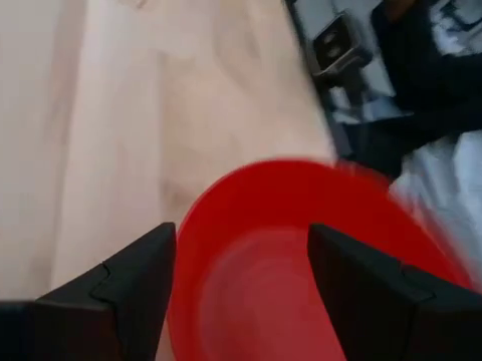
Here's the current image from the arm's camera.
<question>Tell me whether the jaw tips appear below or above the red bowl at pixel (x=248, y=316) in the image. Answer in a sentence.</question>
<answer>In the image, the jaw tips are above the red bowl at pixel (x=248, y=316).</answer>
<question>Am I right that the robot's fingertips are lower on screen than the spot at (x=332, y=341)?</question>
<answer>No.</answer>
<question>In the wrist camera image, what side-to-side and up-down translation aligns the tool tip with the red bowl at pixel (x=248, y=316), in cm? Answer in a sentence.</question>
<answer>Before approaching the red bowl, the arm must first move 0.6 centimetres to the right and 5.8 centimetres down.</answer>
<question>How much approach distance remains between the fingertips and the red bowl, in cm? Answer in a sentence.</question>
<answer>For the fingertips to be even with the red bowl, the arm must advance 2.9 centimetres.</answer>
